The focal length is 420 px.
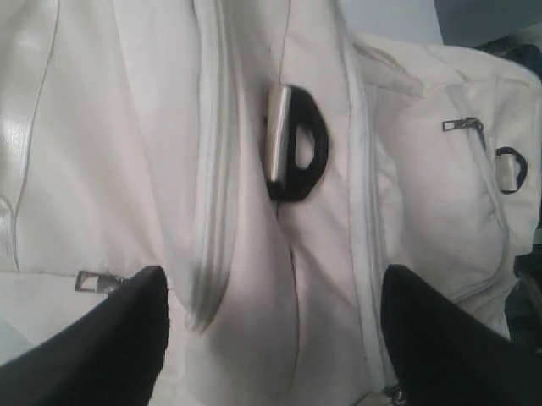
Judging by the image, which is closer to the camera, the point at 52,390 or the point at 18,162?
the point at 52,390

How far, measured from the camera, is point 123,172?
0.253m

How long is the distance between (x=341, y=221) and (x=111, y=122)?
0.526ft

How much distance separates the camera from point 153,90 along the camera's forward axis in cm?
15.1

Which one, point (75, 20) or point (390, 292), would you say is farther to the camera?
point (75, 20)

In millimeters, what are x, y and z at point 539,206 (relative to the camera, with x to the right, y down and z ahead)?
(275, 22, 428)

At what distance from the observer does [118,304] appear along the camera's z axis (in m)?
0.092

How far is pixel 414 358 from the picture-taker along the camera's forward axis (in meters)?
0.097

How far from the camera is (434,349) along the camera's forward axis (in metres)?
0.087

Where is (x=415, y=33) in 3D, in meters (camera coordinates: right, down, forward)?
(0.280, -0.291, 0.808)

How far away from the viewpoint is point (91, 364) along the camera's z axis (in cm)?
7.2

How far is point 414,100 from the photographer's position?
1.436ft

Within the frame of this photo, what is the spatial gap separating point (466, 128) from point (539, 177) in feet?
0.313

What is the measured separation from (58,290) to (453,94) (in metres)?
0.391

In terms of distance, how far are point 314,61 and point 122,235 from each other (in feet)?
0.518

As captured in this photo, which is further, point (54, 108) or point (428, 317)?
point (54, 108)

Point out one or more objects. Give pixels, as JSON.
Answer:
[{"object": "black strap ring", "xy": [297, 144]}]

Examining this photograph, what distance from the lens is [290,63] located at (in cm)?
18.3
